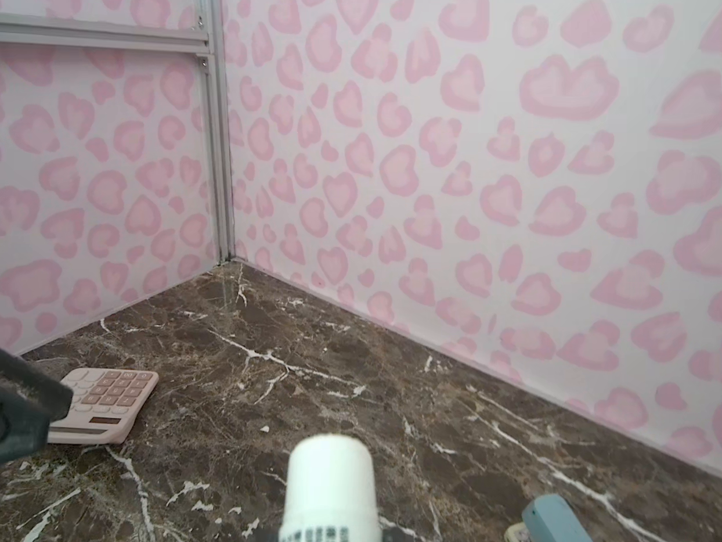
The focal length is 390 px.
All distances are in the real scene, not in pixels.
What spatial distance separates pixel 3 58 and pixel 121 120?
0.540ft

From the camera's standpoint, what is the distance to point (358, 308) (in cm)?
75.2

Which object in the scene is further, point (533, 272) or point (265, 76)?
point (265, 76)

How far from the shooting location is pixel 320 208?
2.411 ft

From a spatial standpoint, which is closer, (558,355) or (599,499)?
(599,499)

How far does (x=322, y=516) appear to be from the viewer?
83 millimetres

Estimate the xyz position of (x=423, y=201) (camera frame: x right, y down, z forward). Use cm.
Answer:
(9.4, -9.9, 62.8)

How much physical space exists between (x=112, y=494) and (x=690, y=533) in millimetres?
602

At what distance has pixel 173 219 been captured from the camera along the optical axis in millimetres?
778

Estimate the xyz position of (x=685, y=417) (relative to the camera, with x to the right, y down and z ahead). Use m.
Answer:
(0.410, 0.177, 0.526)

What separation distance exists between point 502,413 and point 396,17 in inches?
20.95

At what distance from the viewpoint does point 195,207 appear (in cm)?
81.5

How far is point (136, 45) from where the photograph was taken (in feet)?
1.999

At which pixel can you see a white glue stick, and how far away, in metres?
[331,490], 0.088 metres

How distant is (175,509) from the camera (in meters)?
0.365

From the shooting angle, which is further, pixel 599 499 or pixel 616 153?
pixel 616 153

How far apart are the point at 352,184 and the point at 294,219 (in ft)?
0.508

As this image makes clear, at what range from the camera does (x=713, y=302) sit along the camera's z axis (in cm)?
48.2
